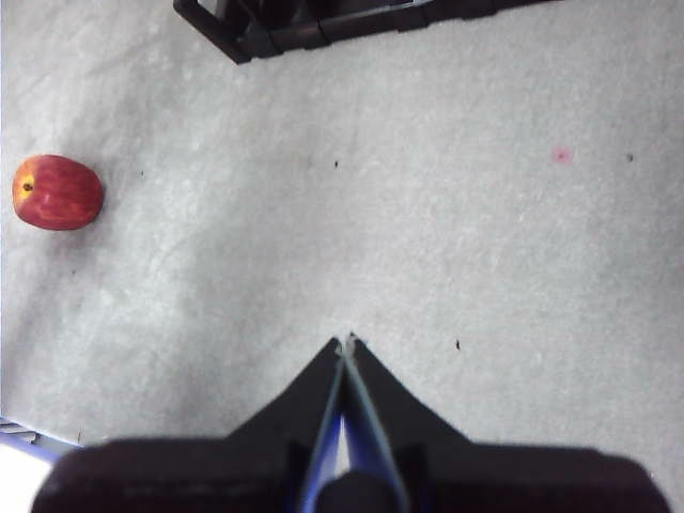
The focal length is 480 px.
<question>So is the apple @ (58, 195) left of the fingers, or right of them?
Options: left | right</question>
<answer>left</answer>
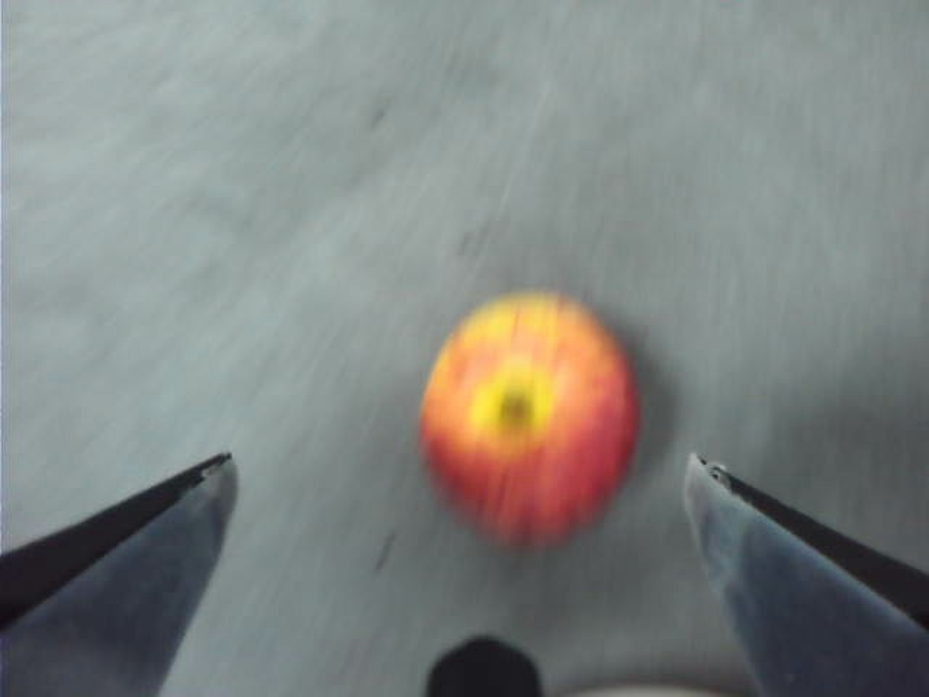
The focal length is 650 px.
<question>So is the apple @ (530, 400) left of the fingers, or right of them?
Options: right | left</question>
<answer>right</answer>
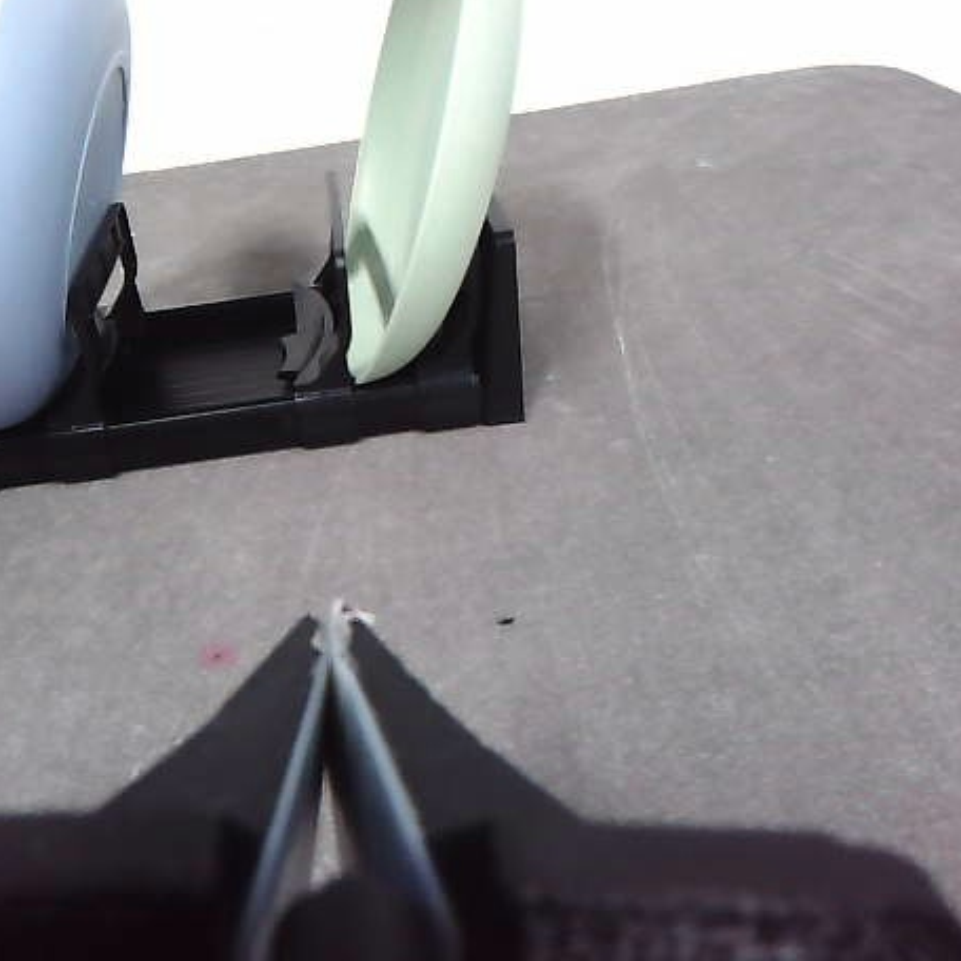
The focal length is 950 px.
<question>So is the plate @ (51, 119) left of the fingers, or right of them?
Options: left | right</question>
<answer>left</answer>
